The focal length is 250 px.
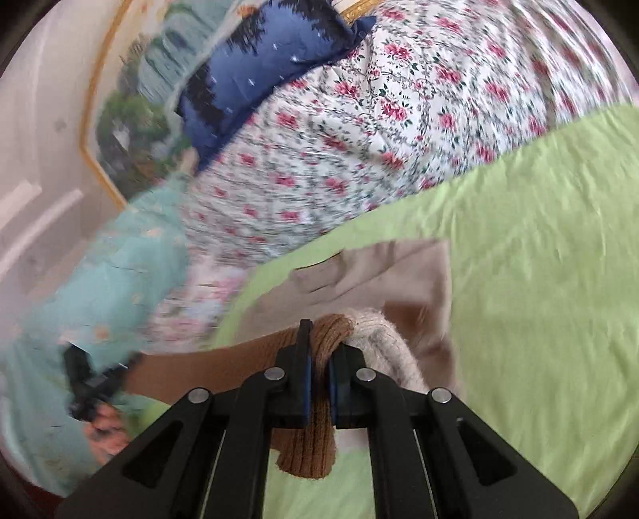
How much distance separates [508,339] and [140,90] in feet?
4.390

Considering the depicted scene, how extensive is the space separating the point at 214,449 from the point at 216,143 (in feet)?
2.259

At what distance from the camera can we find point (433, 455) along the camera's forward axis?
0.156ft

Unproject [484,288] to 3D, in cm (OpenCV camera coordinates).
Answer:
(22.4, 3.3, 27.2)

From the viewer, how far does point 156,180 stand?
100.3 centimetres

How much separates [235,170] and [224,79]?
25.1 cm

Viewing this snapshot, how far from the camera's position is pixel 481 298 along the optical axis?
26.9 centimetres

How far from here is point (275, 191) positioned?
56.8 cm

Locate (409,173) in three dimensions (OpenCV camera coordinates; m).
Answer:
(0.191, -0.187, 0.458)

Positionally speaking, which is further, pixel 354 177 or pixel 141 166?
pixel 141 166

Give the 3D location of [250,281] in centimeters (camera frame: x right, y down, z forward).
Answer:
(-20.8, 5.5, 75.5)

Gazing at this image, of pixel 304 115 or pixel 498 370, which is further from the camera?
pixel 304 115

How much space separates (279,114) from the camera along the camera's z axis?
46.4 centimetres

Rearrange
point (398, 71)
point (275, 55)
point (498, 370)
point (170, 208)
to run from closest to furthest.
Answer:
point (498, 370)
point (398, 71)
point (275, 55)
point (170, 208)

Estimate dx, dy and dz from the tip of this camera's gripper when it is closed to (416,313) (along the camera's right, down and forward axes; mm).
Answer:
(134, 30, 179)

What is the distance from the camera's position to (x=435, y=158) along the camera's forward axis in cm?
41.9

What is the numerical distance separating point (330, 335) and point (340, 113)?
0.463 m

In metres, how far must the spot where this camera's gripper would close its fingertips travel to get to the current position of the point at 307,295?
0.383

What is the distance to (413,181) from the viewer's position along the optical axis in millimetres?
469

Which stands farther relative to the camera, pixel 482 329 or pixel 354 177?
pixel 354 177

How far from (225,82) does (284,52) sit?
169mm

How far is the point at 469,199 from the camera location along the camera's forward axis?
1.244 ft

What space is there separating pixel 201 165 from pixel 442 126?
2.119 feet

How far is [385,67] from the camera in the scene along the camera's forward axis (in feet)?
1.160

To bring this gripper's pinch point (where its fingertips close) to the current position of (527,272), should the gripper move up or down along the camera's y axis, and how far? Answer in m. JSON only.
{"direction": "up", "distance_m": 0.026}

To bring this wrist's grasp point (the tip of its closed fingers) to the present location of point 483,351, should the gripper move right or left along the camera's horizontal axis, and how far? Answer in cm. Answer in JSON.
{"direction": "right", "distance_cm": 18.8}

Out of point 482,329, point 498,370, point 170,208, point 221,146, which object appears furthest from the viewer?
point 170,208
